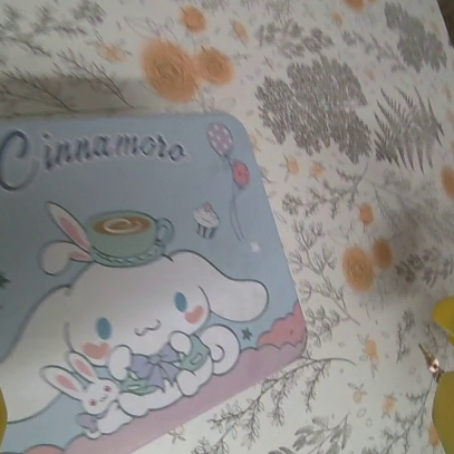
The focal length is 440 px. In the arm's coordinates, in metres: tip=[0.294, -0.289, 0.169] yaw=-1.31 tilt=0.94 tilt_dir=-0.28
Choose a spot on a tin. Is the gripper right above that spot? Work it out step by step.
Tin: pixel (75, 302)
Where the gripper would land: (94, 386)
Offset right in the image ≈ -0.010 m
Offset up in the image ≈ 0.030 m
Image right, in the arm's axes = (cos(yaw), sin(yaw)) = (cos(-1.31), sin(-1.31)) = (0.258, -0.966)
Image up, in the arm's axes = (-sin(yaw), cos(yaw)) = (0.966, 0.258)
Move = offset right × image right + offset up × image up = -0.010 × (0.258, -0.966) + 0.030 × (0.966, 0.258) = (0.026, 0.017) m
Goal = tip + move = (0.294, -0.289) + (0.026, 0.017) = (0.320, -0.272) m
Length of the move = √(0.026² + 0.017²) = 0.031 m
Lined up (within 0.02 m)? 0.031 ≥ 0.02, so no
